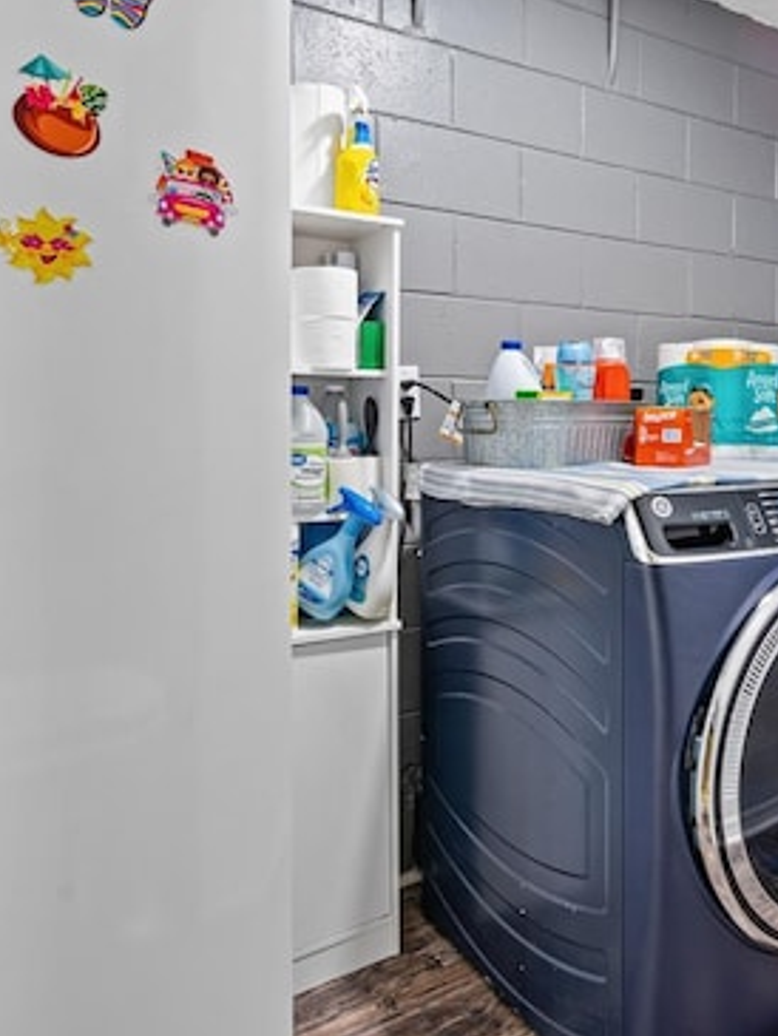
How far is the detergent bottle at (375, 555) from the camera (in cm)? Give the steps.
Endpoints: (387, 493), (365, 621)
True span: about 28.2 cm
Span in pixels = sqrt((387 - 365)^2 + (621 - 493)^2) = 130 px
Focal length: about 880 px
Distance = focal length * true span / span in pixels = 880 * 28.2 / 130 = 190.9 cm
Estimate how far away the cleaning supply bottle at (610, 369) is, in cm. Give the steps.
Endpoints: (613, 337), (612, 402)
True span: about 15.9 cm
Span in pixels = sqrt((613 - 612)^2 + (402 - 337)^2) = 65 px
Distance = focal length * true span / span in pixels = 880 * 15.9 / 65 = 215.3 cm
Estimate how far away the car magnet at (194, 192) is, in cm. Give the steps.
Endpoints: (194, 149), (194, 228)
True span: about 8.3 cm
Span in pixels = 228 - 149 = 79 px
Distance = focal length * true span / span in pixels = 880 * 8.3 / 79 = 92.5 cm
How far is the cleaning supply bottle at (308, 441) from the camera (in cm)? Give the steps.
Endpoints: (305, 384), (308, 514)
True span: about 27.1 cm
Span in pixels = sqrt((308 - 305)^2 + (514 - 384)^2) = 130 px
Distance = focal length * true span / span in pixels = 880 * 27.1 / 130 = 183.4 cm
